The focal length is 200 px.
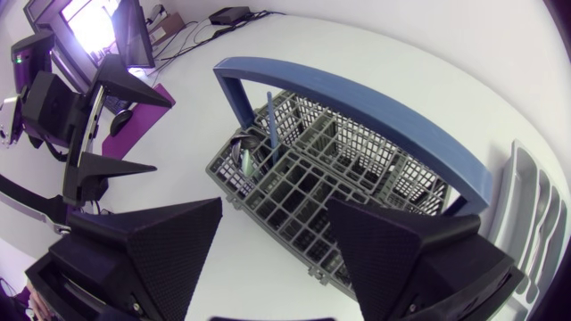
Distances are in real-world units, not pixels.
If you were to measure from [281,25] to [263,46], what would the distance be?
0.166 metres

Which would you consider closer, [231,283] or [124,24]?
[231,283]

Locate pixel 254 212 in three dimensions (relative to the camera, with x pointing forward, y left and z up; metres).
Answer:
(0.170, 0.020, -0.054)

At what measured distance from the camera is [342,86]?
0.288 ft

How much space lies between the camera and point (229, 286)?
240 mm

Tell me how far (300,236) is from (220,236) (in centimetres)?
18.2

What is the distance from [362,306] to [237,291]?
0.236 m

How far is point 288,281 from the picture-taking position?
0.229m

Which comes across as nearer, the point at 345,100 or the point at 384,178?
the point at 345,100

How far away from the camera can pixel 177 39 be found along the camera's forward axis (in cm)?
97.2

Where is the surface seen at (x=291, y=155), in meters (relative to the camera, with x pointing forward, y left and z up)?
(0.193, -0.013, -0.005)

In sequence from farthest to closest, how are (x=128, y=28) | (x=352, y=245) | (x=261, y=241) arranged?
(x=128, y=28), (x=261, y=241), (x=352, y=245)

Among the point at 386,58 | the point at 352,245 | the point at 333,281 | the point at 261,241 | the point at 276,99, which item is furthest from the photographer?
the point at 386,58

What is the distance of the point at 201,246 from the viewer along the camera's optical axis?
7.9cm

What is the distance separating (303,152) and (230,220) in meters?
0.184

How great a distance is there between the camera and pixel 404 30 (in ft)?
1.366

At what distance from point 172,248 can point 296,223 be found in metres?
0.120

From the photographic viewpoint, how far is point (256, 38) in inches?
24.81

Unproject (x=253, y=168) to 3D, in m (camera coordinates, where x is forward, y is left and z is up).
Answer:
(0.192, 0.022, -0.018)

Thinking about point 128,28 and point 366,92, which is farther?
point 128,28

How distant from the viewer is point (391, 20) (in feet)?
1.397

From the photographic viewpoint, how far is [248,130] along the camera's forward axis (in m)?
0.223

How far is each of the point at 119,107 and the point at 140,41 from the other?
0.970 ft
